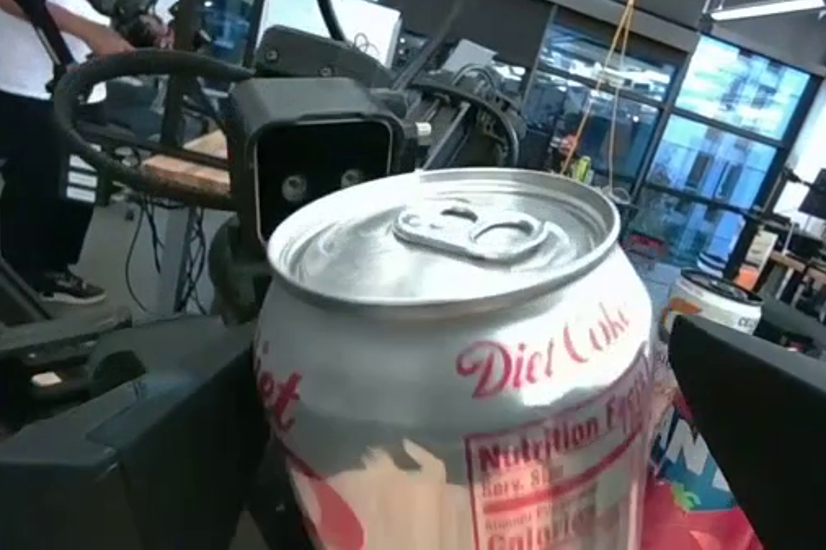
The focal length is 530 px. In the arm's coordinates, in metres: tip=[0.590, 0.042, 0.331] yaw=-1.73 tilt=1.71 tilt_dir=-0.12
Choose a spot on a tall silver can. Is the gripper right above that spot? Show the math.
Tall silver can: pixel (451, 348)
Spot straight below the gripper: (493, 341)
Offset right in the image ≈ -0.013 m
Offset up in the image ≈ -0.041 m
Image right, in the arm's axes = (cos(yaw), sin(yaw)) = (cos(-1.73), sin(-1.73)) = (-0.159, -0.987)
Image up, in the arm's axes = (-sin(yaw), cos(yaw)) = (0.987, -0.159)
Move = offset right * image right + offset up * image up = -0.013 * (-0.159, -0.987) + (-0.041) * (0.987, -0.159) = (-0.038, 0.019) m
Target = tip + move = (0.590, 0.042) + (-0.038, 0.019) = (0.552, 0.061) m
Distance to move = sqrt((-0.038)^2 + 0.019^2) = 0.042 m
Lined up (within 0.02 m)? 0.042 >= 0.02, so no
